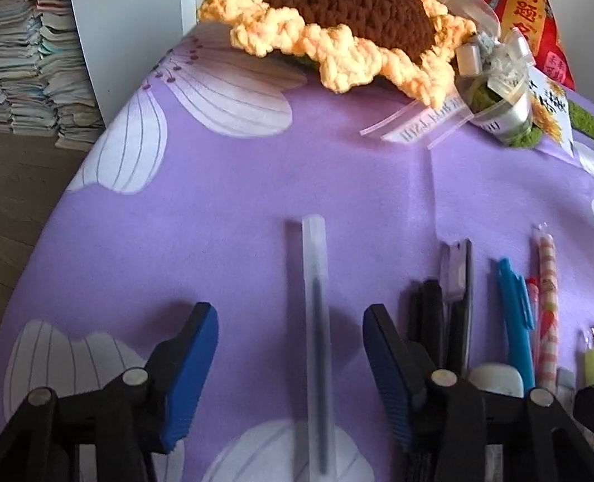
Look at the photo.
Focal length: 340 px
(1) Figure out whether the spot at x=29, y=300 or the crocheted sunflower seen at x=339, y=6 is nearer the camera.
Solution: The spot at x=29, y=300
(2) Is the spot at x=34, y=24 nearer to the point the photo was taken from than the spot at x=316, y=370?
Solution: No
(3) Of the spot at x=139, y=408 and the spot at x=498, y=328, is the latter farther from the camera?
Solution: Yes
